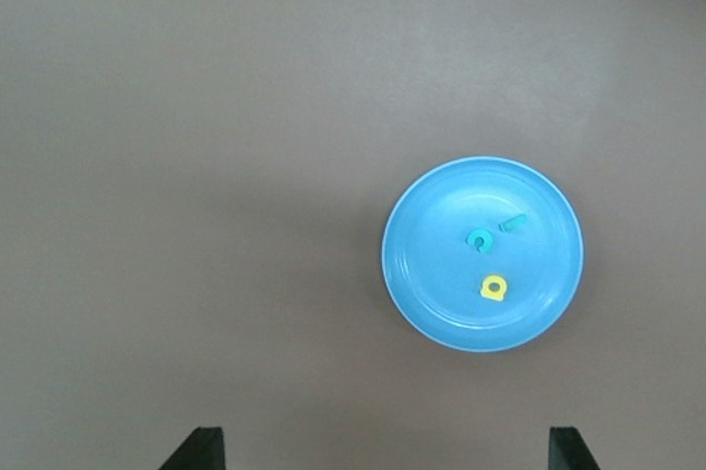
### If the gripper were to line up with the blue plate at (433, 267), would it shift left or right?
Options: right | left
right

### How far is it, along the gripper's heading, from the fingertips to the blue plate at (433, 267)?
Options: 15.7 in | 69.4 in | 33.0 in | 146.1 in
15.7 in

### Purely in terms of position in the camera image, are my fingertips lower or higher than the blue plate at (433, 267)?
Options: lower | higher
lower

